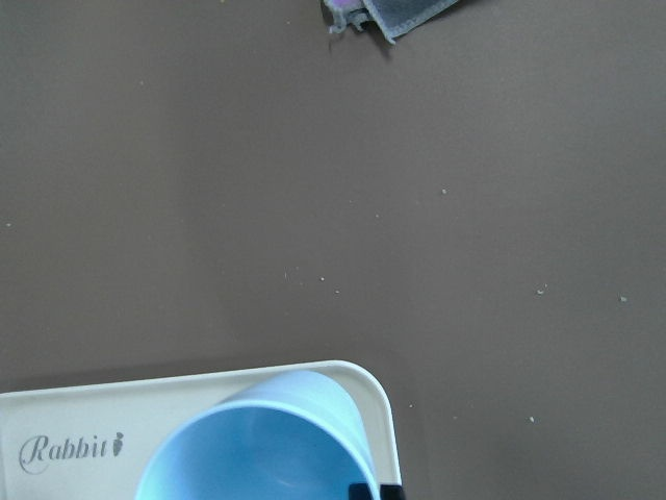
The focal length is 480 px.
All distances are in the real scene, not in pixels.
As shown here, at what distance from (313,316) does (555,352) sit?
0.491 feet

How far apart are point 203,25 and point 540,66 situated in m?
0.225

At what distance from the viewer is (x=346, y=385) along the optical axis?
0.307 meters

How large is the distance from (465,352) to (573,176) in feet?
0.410

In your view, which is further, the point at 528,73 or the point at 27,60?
the point at 27,60

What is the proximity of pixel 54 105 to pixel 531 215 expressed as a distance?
1.124 ft

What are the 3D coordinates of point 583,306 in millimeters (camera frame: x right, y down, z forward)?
(148, 35, 286)

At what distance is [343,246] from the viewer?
313mm

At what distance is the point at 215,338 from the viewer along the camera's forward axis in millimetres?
328

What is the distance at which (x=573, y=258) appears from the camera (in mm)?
288

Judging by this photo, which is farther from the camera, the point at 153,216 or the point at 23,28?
the point at 23,28

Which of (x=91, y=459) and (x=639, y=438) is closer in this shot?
(x=639, y=438)

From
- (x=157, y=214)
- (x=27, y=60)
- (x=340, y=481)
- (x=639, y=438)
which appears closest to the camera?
(x=340, y=481)

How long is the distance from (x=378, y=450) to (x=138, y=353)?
177 millimetres

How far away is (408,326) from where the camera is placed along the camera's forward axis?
1.000 ft

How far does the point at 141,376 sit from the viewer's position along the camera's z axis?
0.337m

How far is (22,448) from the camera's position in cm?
35.0

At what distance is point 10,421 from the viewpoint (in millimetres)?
352

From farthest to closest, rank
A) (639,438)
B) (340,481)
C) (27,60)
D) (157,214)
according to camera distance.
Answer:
1. (27,60)
2. (157,214)
3. (639,438)
4. (340,481)

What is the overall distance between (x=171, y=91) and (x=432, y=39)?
0.181 m

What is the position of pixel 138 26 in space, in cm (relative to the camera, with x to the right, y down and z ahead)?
(-14.0, -15.9, 34.3)

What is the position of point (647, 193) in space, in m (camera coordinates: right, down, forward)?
(0.184, -0.032, 0.281)

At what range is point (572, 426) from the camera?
0.939 ft
